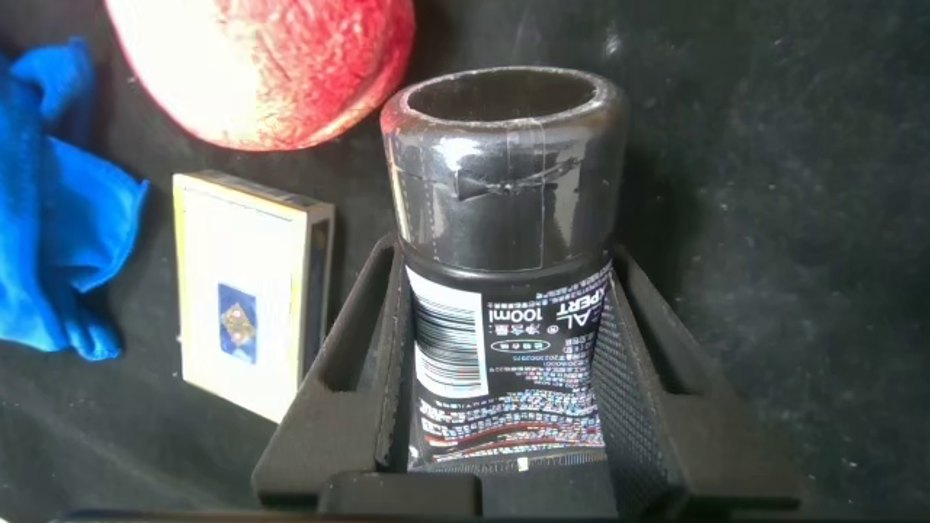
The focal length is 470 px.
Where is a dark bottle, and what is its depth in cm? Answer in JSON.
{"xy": [504, 135], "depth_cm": 9.0}
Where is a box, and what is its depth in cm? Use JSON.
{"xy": [253, 230], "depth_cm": 17.3}
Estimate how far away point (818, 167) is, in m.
0.120
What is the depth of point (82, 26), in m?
0.195
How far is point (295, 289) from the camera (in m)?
0.175
